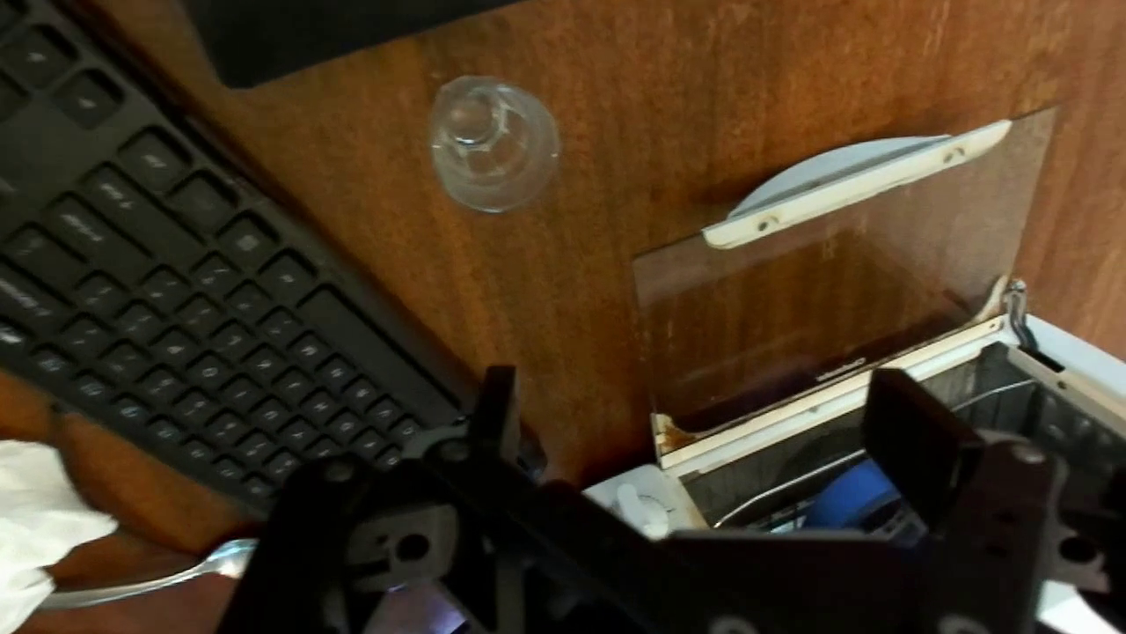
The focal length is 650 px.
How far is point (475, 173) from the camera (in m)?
0.324
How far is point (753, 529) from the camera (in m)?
0.496
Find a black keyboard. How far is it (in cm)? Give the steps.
Location: (193, 324)
Endpoints: (58, 400), (251, 186)
Size in pixels = sqrt((251 - 58)**2 + (400 - 186)**2) = 288 px
Physical size ~ 13.4 cm
Depth = focal length * physical size / size in pixels = 650 * 13.4 / 288 = 30.2 cm
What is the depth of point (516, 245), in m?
0.351
